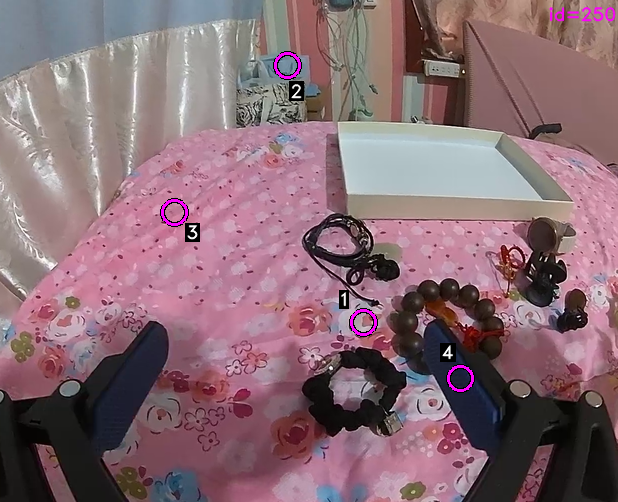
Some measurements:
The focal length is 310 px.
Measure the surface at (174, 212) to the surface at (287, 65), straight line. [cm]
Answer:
~90.4 centimeters
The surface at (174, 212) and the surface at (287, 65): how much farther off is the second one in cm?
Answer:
The surface at (287, 65) is 63.4 centimeters farther back.
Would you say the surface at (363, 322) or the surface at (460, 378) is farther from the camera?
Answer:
The surface at (363, 322) is further away.
